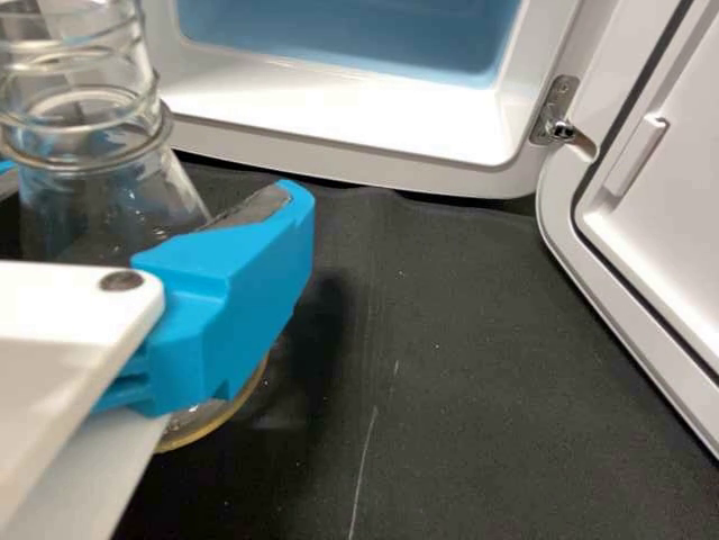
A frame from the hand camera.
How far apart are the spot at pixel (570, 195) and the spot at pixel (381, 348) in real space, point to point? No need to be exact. ~12 cm
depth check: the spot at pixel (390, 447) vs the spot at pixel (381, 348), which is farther the spot at pixel (381, 348)
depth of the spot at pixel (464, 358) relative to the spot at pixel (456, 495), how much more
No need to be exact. ~4 cm
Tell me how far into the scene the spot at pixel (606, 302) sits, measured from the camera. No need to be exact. ~22 cm
